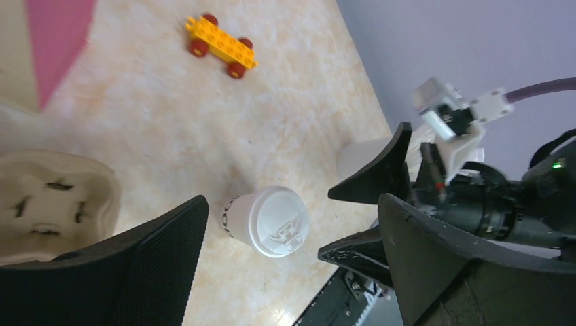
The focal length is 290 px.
Let me know how far beyond the spot at (x=111, y=274) the spot at (x=538, y=239) sits along the viewing direction.
a: 37.6 centimetres b: 16.7 centimetres c: 25.0 centimetres d: 11.1 centimetres
Answer:
b
what depth is the spot at (x=448, y=259) at
a: 15.6 centimetres b: 8.1 centimetres c: 57.6 centimetres d: 30.0 centimetres
Answer:
b
In terms of distance to the camera, which is greater: the spot at (x=258, y=75) or the spot at (x=417, y=185)?
a: the spot at (x=258, y=75) b: the spot at (x=417, y=185)
Answer:
a
What's the z-distance of the spot at (x=426, y=60) from the camera?
a: 106.5 centimetres b: 25.6 centimetres c: 66.2 centimetres d: 41.2 centimetres
Answer:
c
Length of the straight line joining the spot at (x=538, y=239) and the spot at (x=426, y=60)?
a: 84.8 centimetres b: 20.3 centimetres c: 52.7 centimetres d: 32.7 centimetres
Answer:
c
Under 33 centimetres from the camera, the spot at (x=291, y=42)?
a: Yes b: No
Answer:
b
